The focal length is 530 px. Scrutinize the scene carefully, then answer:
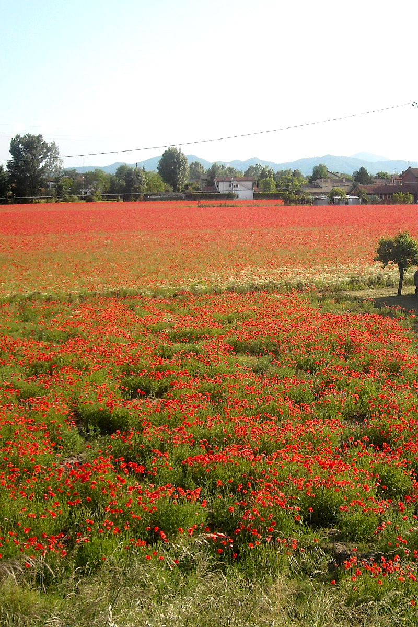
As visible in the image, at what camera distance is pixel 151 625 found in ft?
14.1

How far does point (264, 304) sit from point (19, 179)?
59.9 meters

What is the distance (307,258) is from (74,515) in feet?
78.0

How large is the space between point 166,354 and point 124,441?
438 centimetres

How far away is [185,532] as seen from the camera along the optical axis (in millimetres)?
6074

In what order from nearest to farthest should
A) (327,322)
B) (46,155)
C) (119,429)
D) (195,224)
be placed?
(119,429), (327,322), (195,224), (46,155)

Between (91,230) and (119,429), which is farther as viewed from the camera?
(91,230)

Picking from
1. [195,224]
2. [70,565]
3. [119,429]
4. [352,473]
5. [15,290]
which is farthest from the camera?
[195,224]

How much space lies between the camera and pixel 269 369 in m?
11.8

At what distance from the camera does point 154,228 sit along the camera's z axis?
45344 mm

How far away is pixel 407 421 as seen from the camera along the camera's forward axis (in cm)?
877

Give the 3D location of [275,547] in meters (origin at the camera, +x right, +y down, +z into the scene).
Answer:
(0.74, 2.61, 5.96)

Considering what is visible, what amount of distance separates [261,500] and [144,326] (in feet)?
30.3

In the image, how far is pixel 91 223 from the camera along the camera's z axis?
48.5 meters

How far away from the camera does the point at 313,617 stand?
4723 mm

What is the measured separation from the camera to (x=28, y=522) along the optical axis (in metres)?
6.10

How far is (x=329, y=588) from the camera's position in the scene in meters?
5.27

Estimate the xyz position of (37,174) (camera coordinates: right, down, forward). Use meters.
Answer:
(-22.33, -18.10, 69.62)

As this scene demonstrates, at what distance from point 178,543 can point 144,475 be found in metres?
1.76

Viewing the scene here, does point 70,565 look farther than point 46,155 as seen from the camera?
No

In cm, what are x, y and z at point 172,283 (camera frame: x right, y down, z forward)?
(-150, -124, 2208)

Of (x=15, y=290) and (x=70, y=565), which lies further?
(x=15, y=290)

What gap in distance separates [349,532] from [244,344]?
743 centimetres
